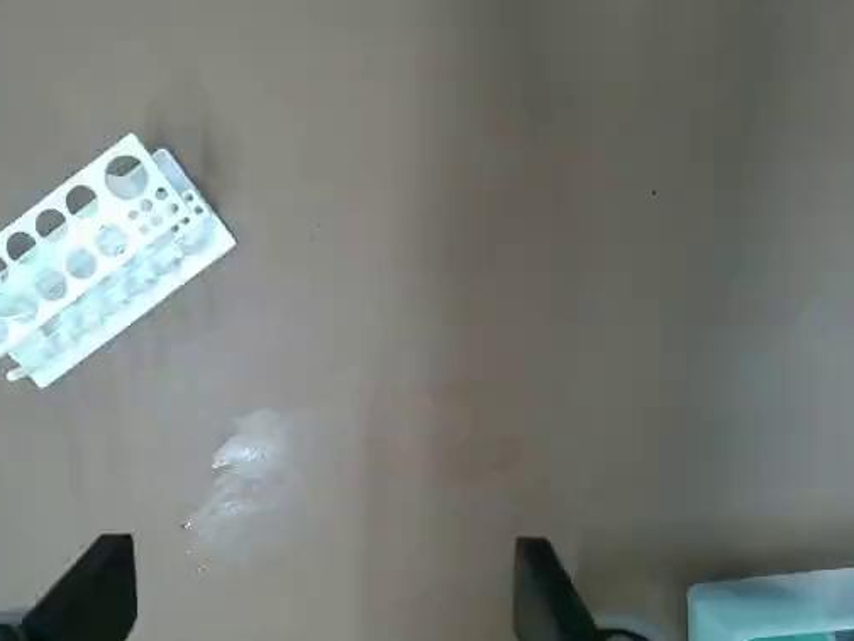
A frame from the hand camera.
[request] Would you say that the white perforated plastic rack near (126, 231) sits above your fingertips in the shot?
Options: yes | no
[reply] yes
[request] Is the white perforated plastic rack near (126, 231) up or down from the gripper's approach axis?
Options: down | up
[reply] up
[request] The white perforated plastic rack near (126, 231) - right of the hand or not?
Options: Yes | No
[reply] No
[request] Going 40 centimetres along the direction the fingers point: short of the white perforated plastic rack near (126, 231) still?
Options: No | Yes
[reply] No
